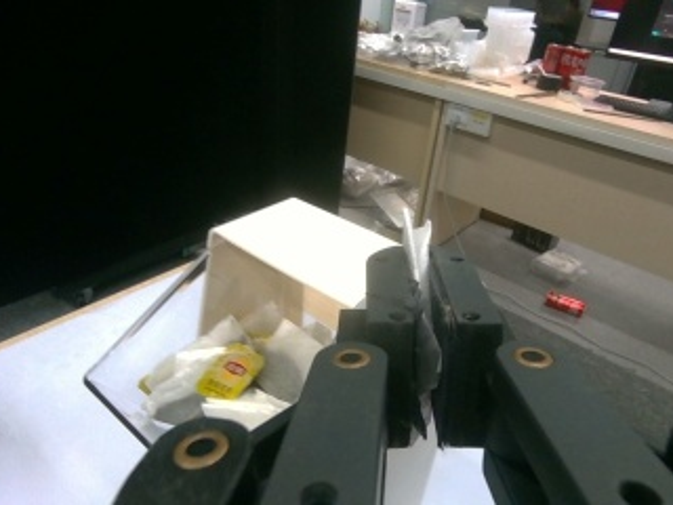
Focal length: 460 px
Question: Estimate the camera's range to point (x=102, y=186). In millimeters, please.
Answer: 1053 millimeters

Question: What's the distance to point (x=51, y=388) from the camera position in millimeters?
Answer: 470 millimeters

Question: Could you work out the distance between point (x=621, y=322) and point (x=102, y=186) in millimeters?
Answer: 1740 millimeters

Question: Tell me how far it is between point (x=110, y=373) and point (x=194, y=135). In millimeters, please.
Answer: 1036 millimeters

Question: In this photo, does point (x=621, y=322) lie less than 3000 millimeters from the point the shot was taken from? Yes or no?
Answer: yes

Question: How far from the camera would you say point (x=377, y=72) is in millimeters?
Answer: 1693 millimeters

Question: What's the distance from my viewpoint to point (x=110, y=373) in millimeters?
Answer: 229 millimeters

